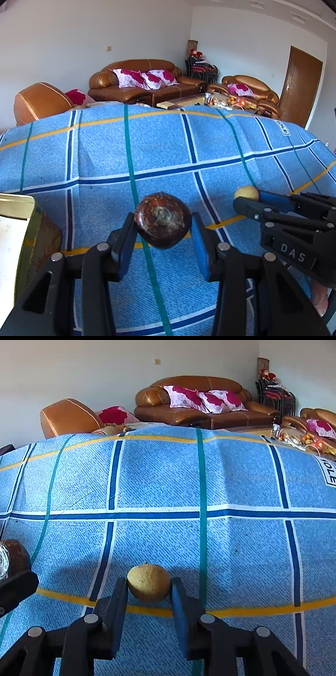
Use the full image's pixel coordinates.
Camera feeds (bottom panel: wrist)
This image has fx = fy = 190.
grip width for the small yellow fruit near column 149, row 582 = 0.03 m.
